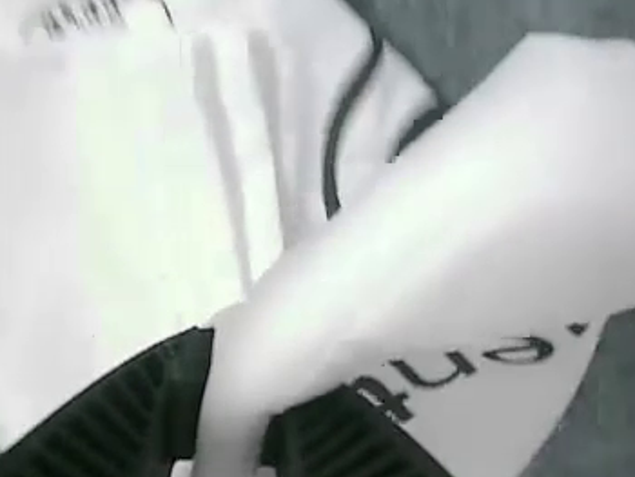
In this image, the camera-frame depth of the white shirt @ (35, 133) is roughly 18.7 cm.
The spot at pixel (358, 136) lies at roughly 19.3 cm from the camera.
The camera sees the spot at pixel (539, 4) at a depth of 19.6 cm.
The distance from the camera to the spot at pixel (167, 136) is 18.8 cm.
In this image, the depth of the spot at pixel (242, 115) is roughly 18.7 cm.
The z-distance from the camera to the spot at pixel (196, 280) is 19.4 cm.
